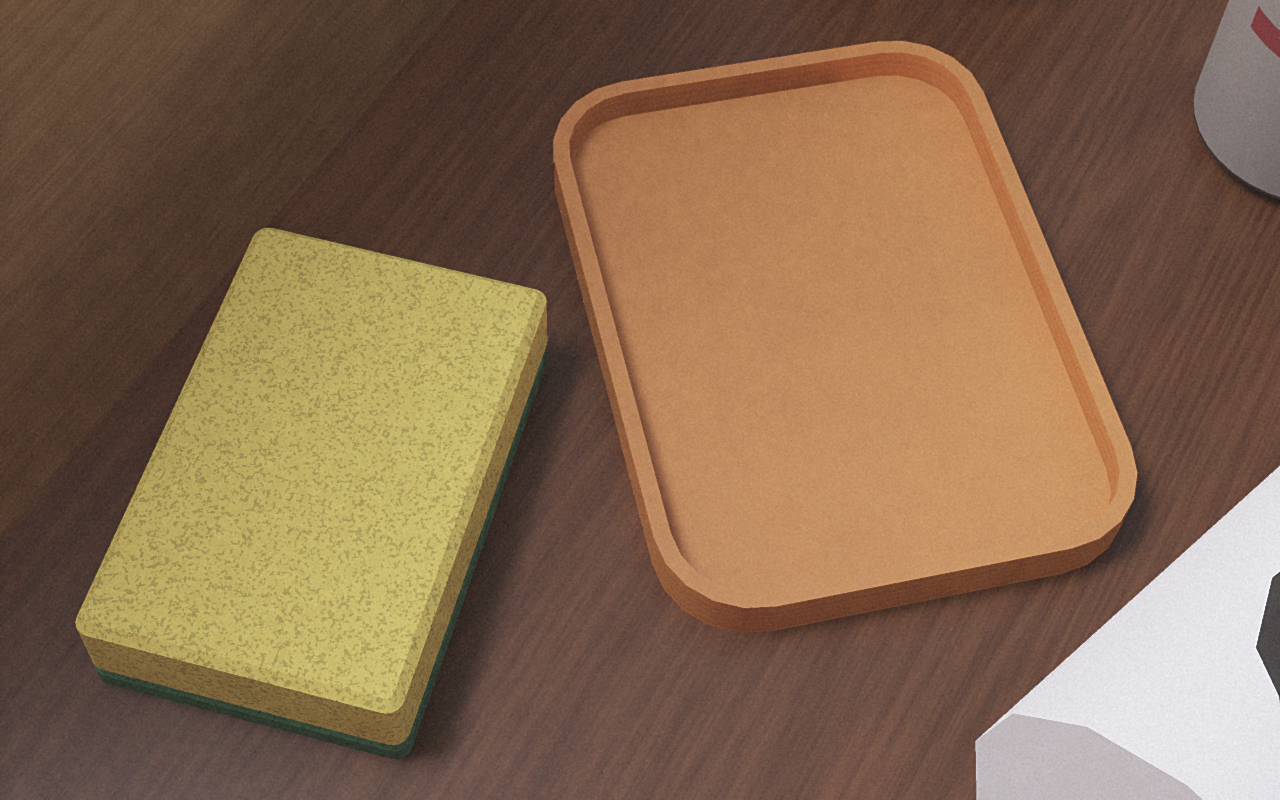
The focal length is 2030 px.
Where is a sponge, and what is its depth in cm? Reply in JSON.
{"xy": [321, 493], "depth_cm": 40.2}
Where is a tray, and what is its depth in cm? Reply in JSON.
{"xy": [834, 337], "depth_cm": 45.2}
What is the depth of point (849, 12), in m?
0.508
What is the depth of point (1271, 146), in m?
0.463
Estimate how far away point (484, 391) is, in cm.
41.6
